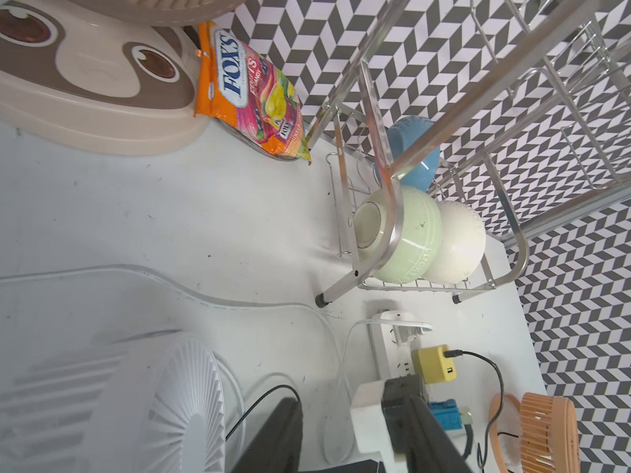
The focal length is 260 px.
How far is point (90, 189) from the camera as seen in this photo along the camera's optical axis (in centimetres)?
26.5

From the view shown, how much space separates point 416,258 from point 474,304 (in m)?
0.403

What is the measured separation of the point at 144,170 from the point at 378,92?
350 mm

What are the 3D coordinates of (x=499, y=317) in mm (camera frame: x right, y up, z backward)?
(458, -187, -630)

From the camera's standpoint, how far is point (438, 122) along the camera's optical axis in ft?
0.663

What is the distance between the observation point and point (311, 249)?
0.382 meters

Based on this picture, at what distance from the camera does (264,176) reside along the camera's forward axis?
1.280 feet

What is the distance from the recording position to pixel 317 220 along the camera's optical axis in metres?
0.411

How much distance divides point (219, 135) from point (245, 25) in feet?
0.436

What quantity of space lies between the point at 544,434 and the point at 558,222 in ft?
1.786

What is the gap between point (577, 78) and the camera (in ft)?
1.322

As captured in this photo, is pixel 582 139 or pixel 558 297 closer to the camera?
pixel 582 139

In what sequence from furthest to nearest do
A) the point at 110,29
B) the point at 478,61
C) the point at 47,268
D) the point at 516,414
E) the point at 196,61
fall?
1. the point at 516,414
2. the point at 478,61
3. the point at 196,61
4. the point at 110,29
5. the point at 47,268

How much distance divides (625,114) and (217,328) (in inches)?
29.43

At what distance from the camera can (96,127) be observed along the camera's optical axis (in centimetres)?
25.6

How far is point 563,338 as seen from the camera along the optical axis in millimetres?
628

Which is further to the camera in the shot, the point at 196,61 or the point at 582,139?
the point at 582,139

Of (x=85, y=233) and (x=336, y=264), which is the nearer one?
(x=85, y=233)

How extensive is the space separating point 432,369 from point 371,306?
11.4cm

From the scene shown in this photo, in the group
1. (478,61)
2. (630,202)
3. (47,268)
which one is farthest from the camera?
(630,202)

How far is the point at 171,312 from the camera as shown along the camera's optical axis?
0.259m

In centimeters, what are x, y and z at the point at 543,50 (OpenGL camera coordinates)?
(13.9, 10.6, -15.7)

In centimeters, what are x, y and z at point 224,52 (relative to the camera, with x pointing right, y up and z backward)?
(-10.2, 19.5, -31.2)
